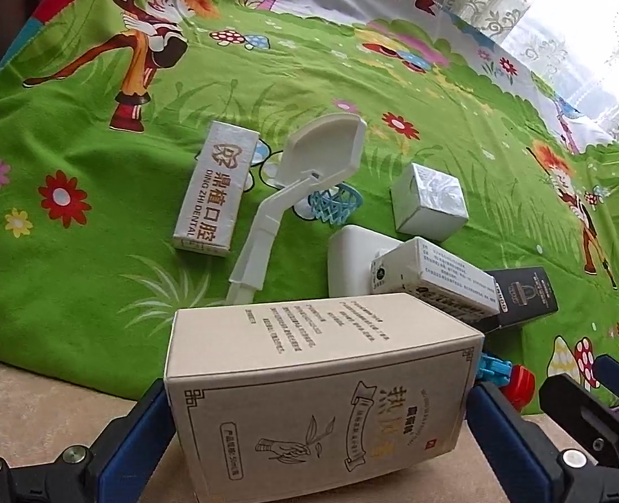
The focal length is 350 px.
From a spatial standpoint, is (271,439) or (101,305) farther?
(101,305)

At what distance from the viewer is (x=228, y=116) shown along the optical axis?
0.797ft

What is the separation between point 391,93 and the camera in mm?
342

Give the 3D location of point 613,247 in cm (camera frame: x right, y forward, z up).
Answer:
(48.3, 39.6, 2.0)

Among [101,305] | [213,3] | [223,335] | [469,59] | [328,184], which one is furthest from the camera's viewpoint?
[469,59]

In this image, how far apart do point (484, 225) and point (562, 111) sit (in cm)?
54.9

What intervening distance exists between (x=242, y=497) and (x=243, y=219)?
0.490ft

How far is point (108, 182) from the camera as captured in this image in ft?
0.595

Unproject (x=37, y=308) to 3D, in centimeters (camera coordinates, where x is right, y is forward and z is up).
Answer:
(-13.8, 13.4, -2.5)

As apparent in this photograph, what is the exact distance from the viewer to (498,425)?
79 mm

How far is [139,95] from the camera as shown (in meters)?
0.228

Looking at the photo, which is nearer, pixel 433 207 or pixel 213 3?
pixel 433 207

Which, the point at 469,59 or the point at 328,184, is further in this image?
the point at 469,59

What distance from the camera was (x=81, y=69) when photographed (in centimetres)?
18.1

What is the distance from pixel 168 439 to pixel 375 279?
0.125 meters

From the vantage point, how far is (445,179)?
23.6 cm

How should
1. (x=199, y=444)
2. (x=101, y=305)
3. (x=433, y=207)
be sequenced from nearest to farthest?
1. (x=199, y=444)
2. (x=101, y=305)
3. (x=433, y=207)

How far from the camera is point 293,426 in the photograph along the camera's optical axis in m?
0.086

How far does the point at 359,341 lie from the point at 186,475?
3.16 inches

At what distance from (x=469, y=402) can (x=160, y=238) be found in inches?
6.65

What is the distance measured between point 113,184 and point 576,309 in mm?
428

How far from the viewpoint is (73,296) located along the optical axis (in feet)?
0.481

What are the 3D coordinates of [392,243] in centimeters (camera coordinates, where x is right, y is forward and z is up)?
(5.0, 20.4, 0.5)
